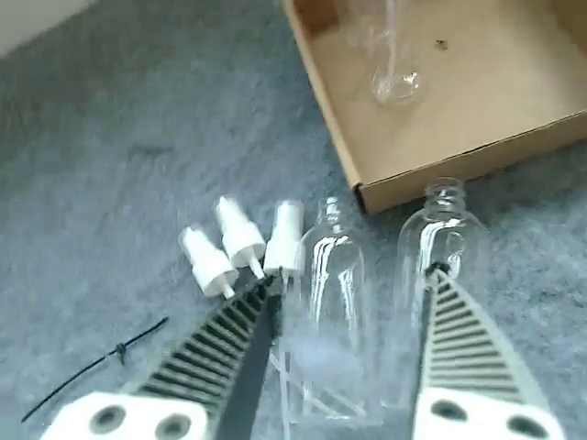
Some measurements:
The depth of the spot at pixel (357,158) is 10.0 inches.
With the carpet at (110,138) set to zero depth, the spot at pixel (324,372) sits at -4.0 inches.
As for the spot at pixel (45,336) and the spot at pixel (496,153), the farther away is the spot at pixel (45,336).
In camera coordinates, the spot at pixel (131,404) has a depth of 3.0 inches.
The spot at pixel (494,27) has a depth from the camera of 10.0 inches.
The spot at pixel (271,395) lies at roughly 8.8 inches from the camera.
